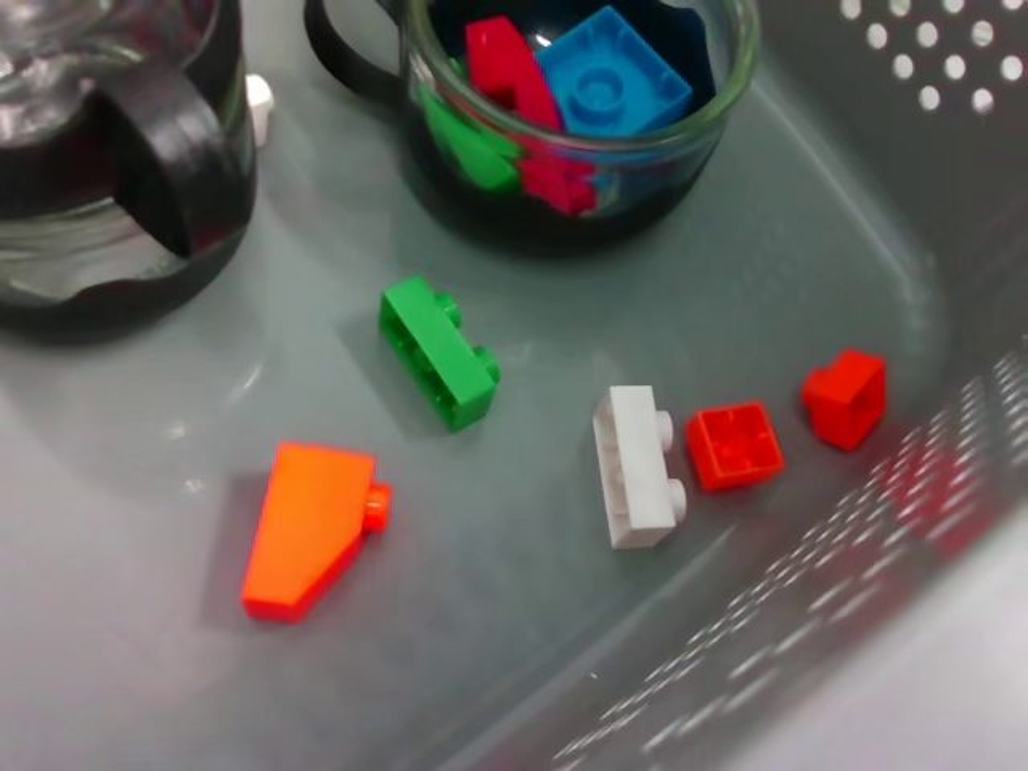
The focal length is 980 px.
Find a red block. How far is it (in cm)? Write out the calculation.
Position in the image: (730, 440)
Endpoints: (693, 459), (774, 432)
Size in the image = √((774 - 693)² + (459 - 432)²) = 85 px
Real size ≈ 1.7 cm
Depth = focal length · real size / size in the image = 980 · 1.7 / 85 = 19.6 cm
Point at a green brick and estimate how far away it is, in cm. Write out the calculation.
Position in the image: (455, 373)
Endpoints: (395, 286), (485, 413)
Size in the image = √((485 - 395)² + (413 - 286)²) = 156 px
Real size ≈ 3.2 cm
Depth = focal length · real size / size in the image = 980 · 3.2 / 156 = 20.1 cm
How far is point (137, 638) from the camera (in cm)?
17.8
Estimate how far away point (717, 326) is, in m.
0.223
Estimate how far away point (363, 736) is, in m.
0.176
